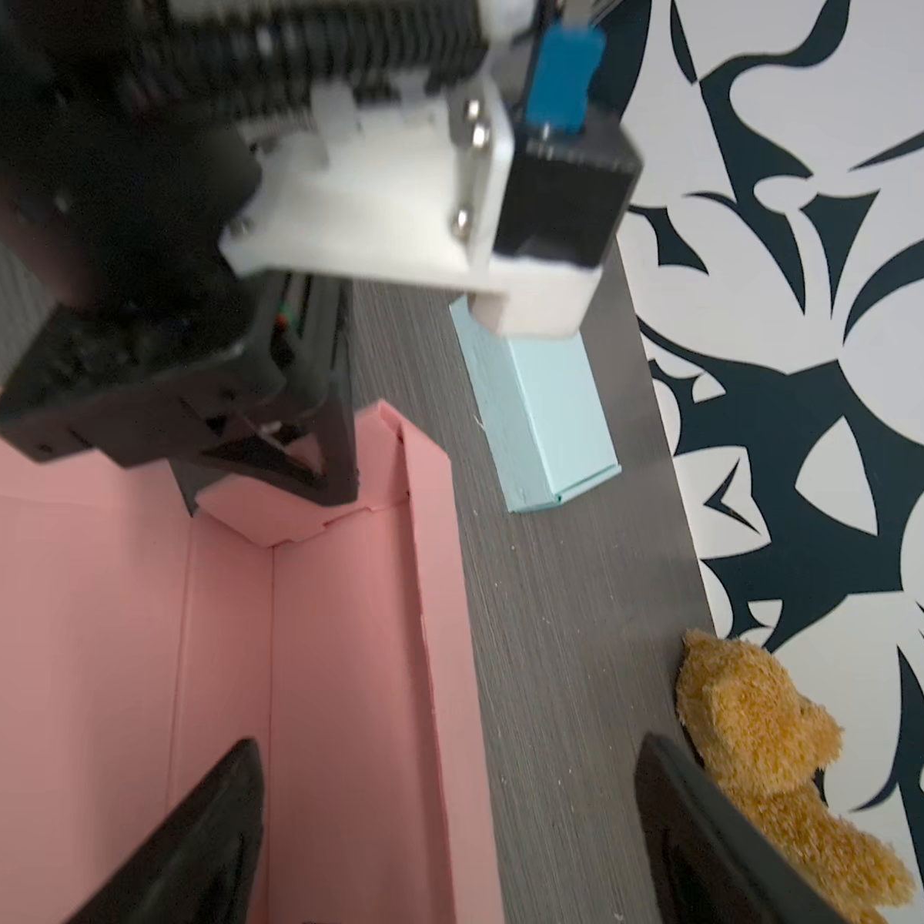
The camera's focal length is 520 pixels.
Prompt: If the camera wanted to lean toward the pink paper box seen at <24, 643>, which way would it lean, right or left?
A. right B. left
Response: B. left

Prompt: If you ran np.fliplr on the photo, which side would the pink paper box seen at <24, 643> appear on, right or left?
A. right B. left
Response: A. right

